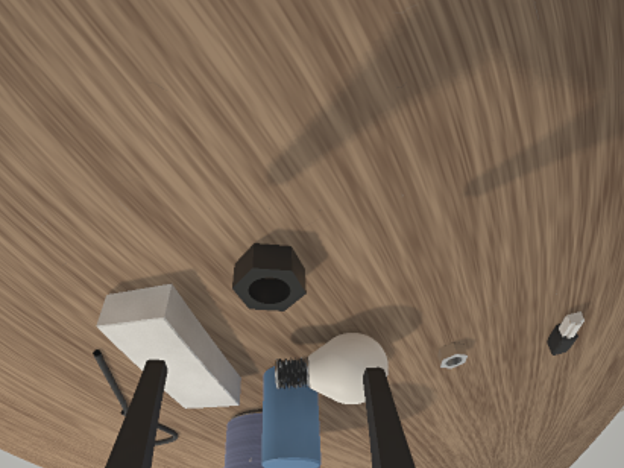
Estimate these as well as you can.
What's the left-right separation from the fingertips to the bulb @ <334, 368>?
Answer:
That's 0.030 metres to the right.
What's the left-right separation from the fingertips to the block @ <173, 341>?
Answer:
That's 0.044 metres to the left.
What's the left-right separation from the fingertips to the cylinder @ <290, 427>?
Answer:
That's 0.011 metres to the right.
What's the left-right separation from the fingertips to point <378, 297>?
Answer:
That's 0.051 metres to the right.
What's the left-right separation from the fingertips to the nut @ <451, 351>?
Answer:
That's 0.105 metres to the right.
What's the left-right separation from the fingertips to point <611, 205>?
Answer:
That's 0.159 metres to the right.
Under 0.02 metres from my fingertips to the nut @ <269, 266>?
Answer:
no
How far is the plug @ <565, 333> displaced sideways from the gripper fingers?
Answer:
Should be 0.182 metres to the right.
